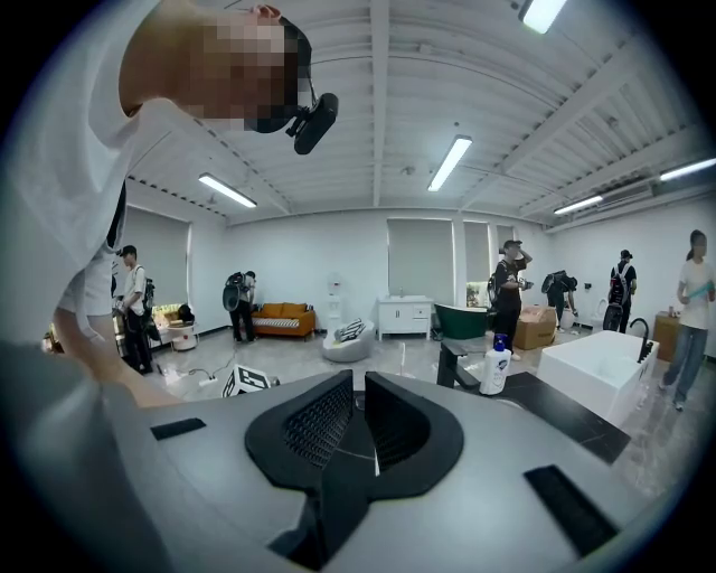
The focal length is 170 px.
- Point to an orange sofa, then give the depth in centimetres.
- (281, 319), 320 cm
